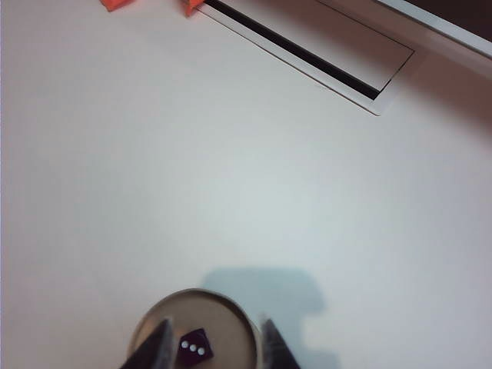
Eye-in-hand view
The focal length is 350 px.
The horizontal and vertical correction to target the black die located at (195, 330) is 14 mm left and 44 mm down.
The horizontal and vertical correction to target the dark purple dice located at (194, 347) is 14 mm left and 45 mm down.
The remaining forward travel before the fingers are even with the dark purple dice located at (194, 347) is 21 mm.
